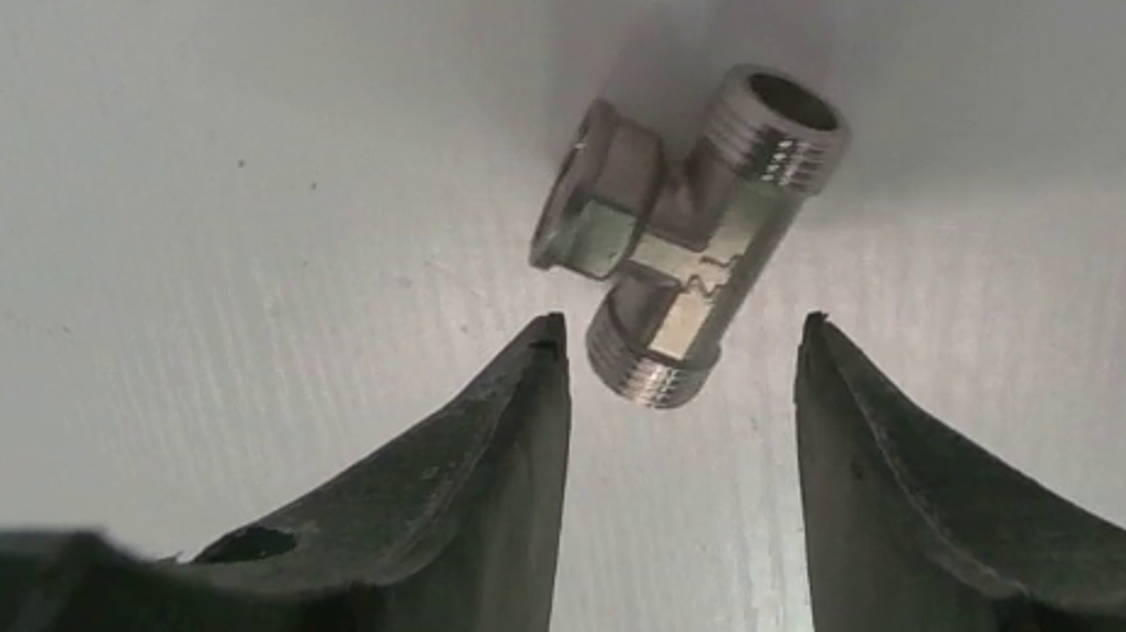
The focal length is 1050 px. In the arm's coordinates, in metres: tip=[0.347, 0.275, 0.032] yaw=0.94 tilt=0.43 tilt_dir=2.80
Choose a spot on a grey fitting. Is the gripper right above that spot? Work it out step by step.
Grey fitting: pixel (667, 229)
Spot straight below the gripper: (685, 328)
Gap right in the picture: about -0.003 m
Gap up in the picture: about 0.015 m
Picture right, in the arm's axes = (cos(yaw), sin(yaw)) = (cos(0.94), sin(0.94)) = (0.590, 0.808)
Picture up, in the arm's axes = (-sin(yaw), cos(yaw)) = (-0.808, 0.590)
Move = gap right * picture right + gap up * picture up = -0.003 * (0.590, 0.808) + 0.015 * (-0.808, 0.590) = (-0.014, 0.006) m
Goal = tip + move = (0.347, 0.275) + (-0.014, 0.006) = (0.333, 0.281) m
Length of the move = sqrt((-0.014)^2 + 0.006^2) = 0.015 m
Lined up (within 0.02 m)? 0.015 < 0.02, so yes
